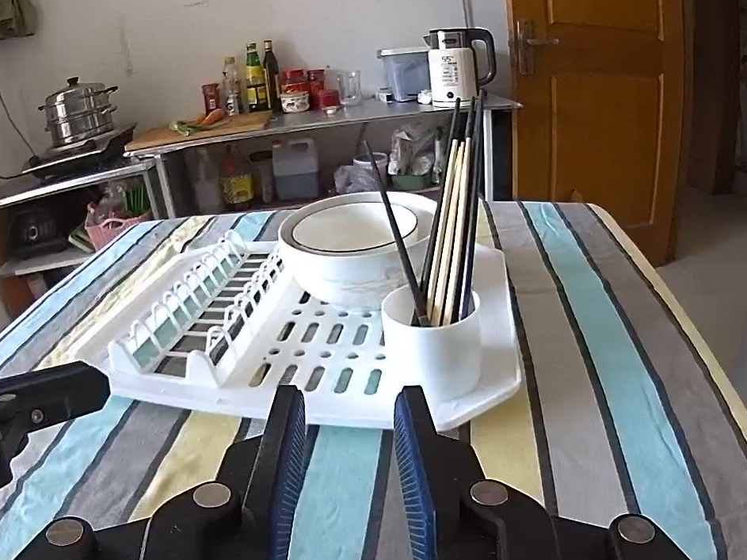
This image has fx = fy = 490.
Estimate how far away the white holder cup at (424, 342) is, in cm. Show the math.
Physical size ≈ 6.4 cm
Edge pixels: (385, 344), (480, 341)
Size in the image = sqrt((480 - 385)^2 + (344 - 341)^2) = 95 px
Distance = focal length * physical size / size in the image = 490 * 6.4 / 95 = 33.0 cm
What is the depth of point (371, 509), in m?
0.264
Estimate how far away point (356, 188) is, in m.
1.731
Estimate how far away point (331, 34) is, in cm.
163.7
